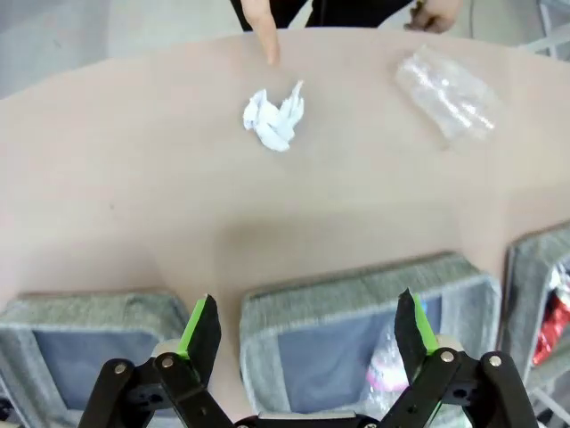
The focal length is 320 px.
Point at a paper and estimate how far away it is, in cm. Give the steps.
Location: (272, 122)
Edges: (243, 116), (302, 116)
Apparent span = 302 - 243 = 59 px
Physical span ≈ 6.0 cm
Distance from the camera = focal length · physical span / apparent span = 320 · 6.0 / 59 = 32.5 cm
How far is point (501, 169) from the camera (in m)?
0.363
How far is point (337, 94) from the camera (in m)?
0.333
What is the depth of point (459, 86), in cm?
33.8
